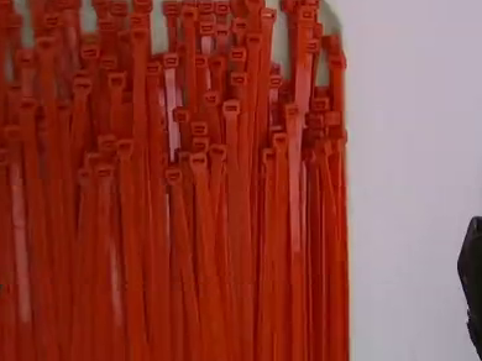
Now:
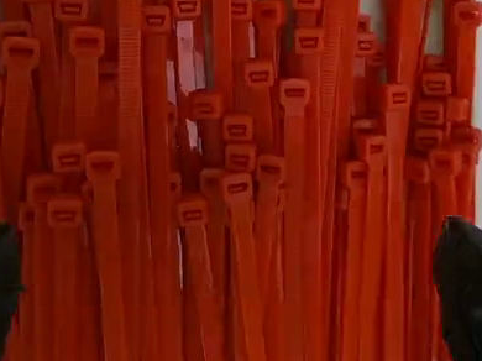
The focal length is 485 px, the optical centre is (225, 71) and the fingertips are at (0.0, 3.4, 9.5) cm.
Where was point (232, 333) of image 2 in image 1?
[197, 246]
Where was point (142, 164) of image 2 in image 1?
[145, 147]
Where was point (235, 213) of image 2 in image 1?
[197, 176]
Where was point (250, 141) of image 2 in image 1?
[206, 135]
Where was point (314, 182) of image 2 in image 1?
[243, 159]
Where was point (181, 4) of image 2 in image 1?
[167, 59]
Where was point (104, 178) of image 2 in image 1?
[125, 154]
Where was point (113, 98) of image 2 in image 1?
[130, 111]
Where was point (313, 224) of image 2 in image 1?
[244, 185]
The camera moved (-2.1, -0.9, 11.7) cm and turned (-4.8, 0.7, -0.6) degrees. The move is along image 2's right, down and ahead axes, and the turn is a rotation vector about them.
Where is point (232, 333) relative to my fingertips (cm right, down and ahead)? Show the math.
Same point in image 1: (197, 246)
Lens distortion: small
Corrected for the turn = (197, 246) rotated by (4.8, -0.7, 0.6) degrees = (190, 201)
Disparity in y = 201 − 333 = -132 px
Pixels from centre = 201 − 71 = 130 px
Depth = (focal length × move down − pixels from centre × move ahead) ÷ disparity = (485 × (-0.9) − 130 × 11.7) ÷ (-132) = (-436.5 − 1521) ÷ (-132) = -1957.5 ÷ (-132) = 14.8 cm
Right of the camera = (x − centre x) × depth ÷ focal length = (232 − 225) × 14.8 ÷ 485 = 0.2 cm
Down from the camera = (y − centre y) × depth ÷ focal length = (333 − 71) × 14.8 ÷ 485 = 8.0 cm
From the fingertips = (right, down, depth) − fingertips = (0.2, 8.0, 14.8) − (0.0, 3.4, 9.5) = (0.2, 4.6, 5.3) cm
Would closing now pinch that exact spot? no
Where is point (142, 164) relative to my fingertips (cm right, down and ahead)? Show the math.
Same point in image 1: (145, 147)
Lens distortion: small
Corrected for the turn = (145, 147) rotated by (4.8, -0.7, 0.6) degrees = (139, 105)
Disparity in y = 105 − 164 = -59 px
Pixels from centre = 105 − 71 = 34 px
Depth = (focal length × move down − pixels from centre × move ahead) ÷ disparity = (485 × (-0.9) − 34 × 11.7) ÷ (-59) = (-436.5 − 397.8) ÷ (-59) = -834.3 ÷ (-59) = 14.1 cm
Right of the camera = (x − centre x) × depth ÷ focal length = (142 − 225) × 14.1 ÷ 485 = -2.4 cm
Down from the camera = (y − centre y) × depth ÷ focal length = (164 − 71) × 14.1 ÷ 485 = 2.7 cm
From the fingertips = (right, down, depth) − fingertips = (-2.4, 2.7, 14.1) − (0.0, 3.4, 9.5) = (-2.4, -0.7, 4.6) cm
Would closing now pinch that exact spot? no
